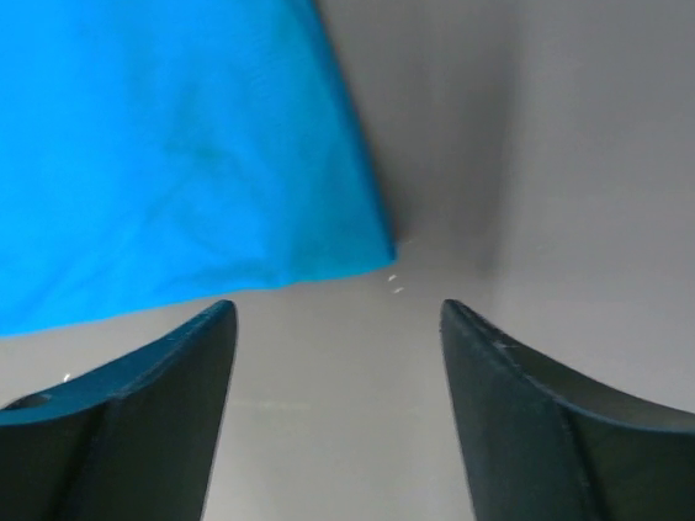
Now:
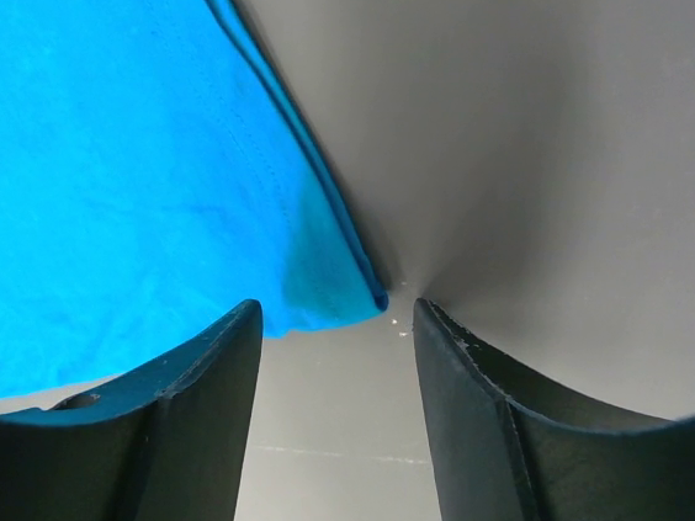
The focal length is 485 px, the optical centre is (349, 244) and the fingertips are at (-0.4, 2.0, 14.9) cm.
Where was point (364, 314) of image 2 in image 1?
[375, 265]
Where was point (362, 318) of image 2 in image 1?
[373, 268]
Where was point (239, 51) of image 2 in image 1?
out of view
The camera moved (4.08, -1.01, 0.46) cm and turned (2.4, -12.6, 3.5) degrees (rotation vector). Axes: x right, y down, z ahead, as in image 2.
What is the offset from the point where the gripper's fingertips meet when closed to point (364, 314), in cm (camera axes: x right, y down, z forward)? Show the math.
In image 1: (375, 265)
Lens distortion: small
Without the rotation = (375, 265) rotated by (-2.4, 12.6, -3.5) degrees = (487, 282)
Parallax in x = 487 - 364 = 123 px
Pixels from centre = 487 - 349 = 138 px
Depth = (focal length × move right - pixels from centre × move ahead) / parallax = (485 × 4.08 - 138 × 0.46) / 123 = (1978.8 - 63.48) / 123 = 1915.32 / 123 = 15.6 cm
Right of the camera = (x - centre x) × depth / focal length = (364 - 349) × 15.6 / 485 = 0.5 cm
Down from the camera = (y - centre y) × depth / focal length = (314 - 244) × 15.6 / 485 = 2.3 cm
Offset = (right, down, depth) - fingertips = (0.5, 2.3, 15.6) - (-0.4, 2.0, 14.9) = (0.9, 0.3, 0.7) cm
Is that point where the fingertips would close? yes
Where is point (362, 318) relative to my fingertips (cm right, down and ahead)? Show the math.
In image 1: (373, 268)
Lens distortion: small
Without the rotation = (373, 268) rotated by (-2.4, 12.6, -3.5) degrees = (485, 285)
Parallax in x = 485 - 362 = 123 px
Pixels from centre = 485 - 349 = 136 px
Depth = (focal length × move right - pixels from centre × move ahead) / parallax = (485 × 4.08 - 136 × 0.46) / 123 = (1978.8 - 62.56) / 123 = 1916.24 / 123 = 15.6 cm
Right of the camera = (x - centre x) × depth / focal length = (362 - 349) × 15.6 / 485 = 0.4 cm
Down from the camera = (y - centre y) × depth / focal length = (318 - 244) × 15.6 / 485 = 2.4 cm
Offset = (right, down, depth) - fingertips = (0.4, 2.4, 15.6) - (-0.4, 2.0, 14.9) = (0.8, 0.4, 0.7) cm
Is that point where the fingertips would close? yes
